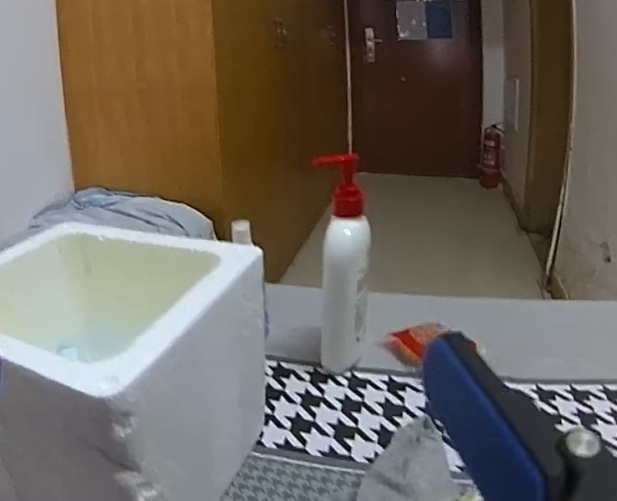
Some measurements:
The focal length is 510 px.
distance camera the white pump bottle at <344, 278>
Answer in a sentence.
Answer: The camera is 1.4 ft from the white pump bottle at <344, 278>.
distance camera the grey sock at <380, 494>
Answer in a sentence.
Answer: The camera is 1.0 ft from the grey sock at <380, 494>.
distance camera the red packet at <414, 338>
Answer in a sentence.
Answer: The camera is 1.6 ft from the red packet at <414, 338>.
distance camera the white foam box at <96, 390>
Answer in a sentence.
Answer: The camera is 0.7 ft from the white foam box at <96, 390>.
